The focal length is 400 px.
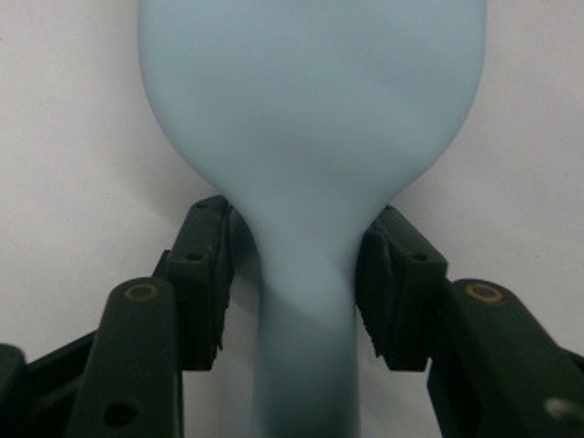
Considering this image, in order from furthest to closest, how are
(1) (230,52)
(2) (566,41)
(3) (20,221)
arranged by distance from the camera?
(2) (566,41) → (3) (20,221) → (1) (230,52)

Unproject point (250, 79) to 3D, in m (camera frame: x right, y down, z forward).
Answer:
(-0.007, -0.025, 0.069)

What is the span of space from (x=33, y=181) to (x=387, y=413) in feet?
0.39

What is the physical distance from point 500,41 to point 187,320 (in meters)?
0.12

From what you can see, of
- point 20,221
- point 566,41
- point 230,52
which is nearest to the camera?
point 230,52

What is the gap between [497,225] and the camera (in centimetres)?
12.0

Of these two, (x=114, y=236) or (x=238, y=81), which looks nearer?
(x=238, y=81)

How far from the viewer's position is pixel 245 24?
0.07 meters

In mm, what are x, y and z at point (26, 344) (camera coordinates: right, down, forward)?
(-73, 34, 102)

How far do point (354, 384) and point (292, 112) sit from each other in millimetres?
60

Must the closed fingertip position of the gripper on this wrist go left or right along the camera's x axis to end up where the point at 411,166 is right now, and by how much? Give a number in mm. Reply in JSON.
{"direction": "right", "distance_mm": 24}

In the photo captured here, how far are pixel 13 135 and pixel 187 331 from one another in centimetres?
8.1

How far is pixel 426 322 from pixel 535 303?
64mm

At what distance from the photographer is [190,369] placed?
72mm

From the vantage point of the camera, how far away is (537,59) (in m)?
0.12

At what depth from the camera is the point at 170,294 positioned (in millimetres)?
66

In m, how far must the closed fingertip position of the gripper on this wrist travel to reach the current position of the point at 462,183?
0.05

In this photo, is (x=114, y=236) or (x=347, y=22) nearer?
(x=347, y=22)

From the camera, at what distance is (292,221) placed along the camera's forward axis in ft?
0.26

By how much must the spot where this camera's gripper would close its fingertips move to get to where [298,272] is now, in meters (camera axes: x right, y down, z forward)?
(0.003, 0.005, -0.030)

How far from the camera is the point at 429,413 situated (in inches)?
4.52

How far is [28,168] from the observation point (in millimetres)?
104

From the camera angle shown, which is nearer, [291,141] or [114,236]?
[291,141]

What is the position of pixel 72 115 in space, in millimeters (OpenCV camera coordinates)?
(-62, -29, 106)

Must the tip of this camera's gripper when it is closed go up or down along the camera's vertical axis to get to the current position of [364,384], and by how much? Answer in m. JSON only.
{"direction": "down", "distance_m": 0.040}

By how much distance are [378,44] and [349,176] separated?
0.92 inches

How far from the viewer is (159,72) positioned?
2.70 inches
